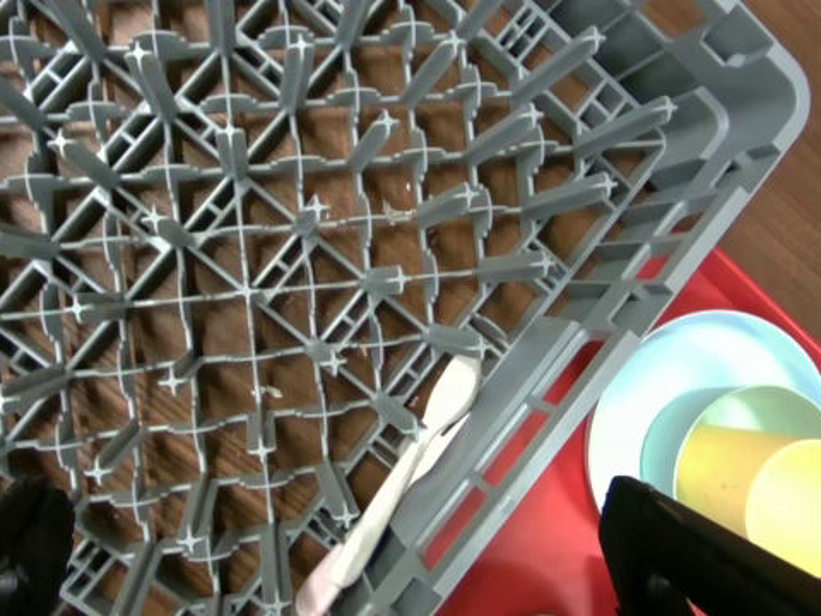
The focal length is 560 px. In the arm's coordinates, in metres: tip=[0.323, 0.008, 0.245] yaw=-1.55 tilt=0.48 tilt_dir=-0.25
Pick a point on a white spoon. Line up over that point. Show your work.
White spoon: at (337, 572)
Going straight down, the gripper lands at: (278, 364)
Gap right in the image ~ 0.034 m
Gap up in the image ~ -0.117 m
Image right, in the arm's axes = (cos(yaw), sin(yaw)) = (cos(-1.55), sin(-1.55)) = (0.021, -1.000)
Image up, in the arm's axes = (-sin(yaw), cos(yaw)) = (1.000, 0.021)
Move = gap right * image right + gap up * image up = 0.034 * (0.021, -1.000) + (-0.117) * (1.000, 0.021) = (-0.116, -0.036) m
Goal = tip + move = (0.323, 0.008) + (-0.116, -0.036) = (0.207, -0.028) m
Distance to move = sqrt((-0.116)**2 + (-0.036)**2) = 0.121 m
Lined up before the move (within 0.02 m)? 0.121 >= 0.02, so no
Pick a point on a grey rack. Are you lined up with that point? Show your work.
Grey rack: at (686, 108)
Going straight down, the gripper lands at: (278, 364)
Gap right in the image ~ 0.245 m
Gap up in the image ~ 0.159 m
Image right, in the arm's axes = (cos(yaw), sin(yaw)) = (cos(-1.55), sin(-1.55)) = (0.021, -1.000)
Image up, in the arm's axes = (-sin(yaw), cos(yaw)) = (1.000, 0.021)
Move = gap right * image right + gap up * image up = 0.245 * (0.021, -1.000) + 0.159 * (1.000, 0.021) = (0.164, -0.242) m
Goal = tip + move = (0.323, 0.008) + (0.164, -0.242) = (0.487, -0.234) m
Distance to move = sqrt(0.164**2 + (-0.242)**2) = 0.292 m
Lined up (within 0.02 m)? 0.292 >= 0.02, so no
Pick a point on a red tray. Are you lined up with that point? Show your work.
Red tray: at (537, 574)
Going straight down, the gripper lands at: (278, 364)
Gap right in the image ~ 0.177 m
Gap up in the image ~ -0.145 m
Image right, in the arm's axes = (cos(yaw), sin(yaw)) = (cos(-1.55), sin(-1.55)) = (0.021, -1.000)
Image up, in the arm's axes = (-sin(yaw), cos(yaw)) = (1.000, 0.021)
Move = gap right * image right + gap up * image up = 0.177 * (0.021, -1.000) + (-0.145) * (1.000, 0.021) = (-0.141, -0.180) m
Goal = tip + move = (0.323, 0.008) + (-0.141, -0.180) = (0.182, -0.172) m
Distance to move = sqrt((-0.141)**2 + (-0.180)**2) = 0.229 m
Lined up (within 0.02 m)? 0.229 >= 0.02, so no
